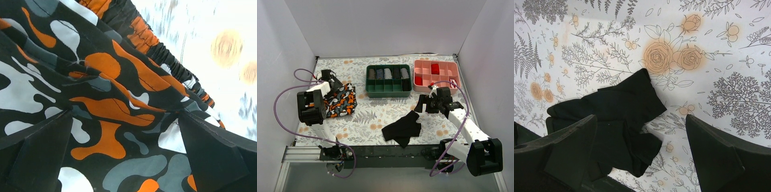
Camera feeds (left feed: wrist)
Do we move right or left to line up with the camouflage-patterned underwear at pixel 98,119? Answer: With the gripper as reference, the camouflage-patterned underwear at pixel 98,119 sits to the left.
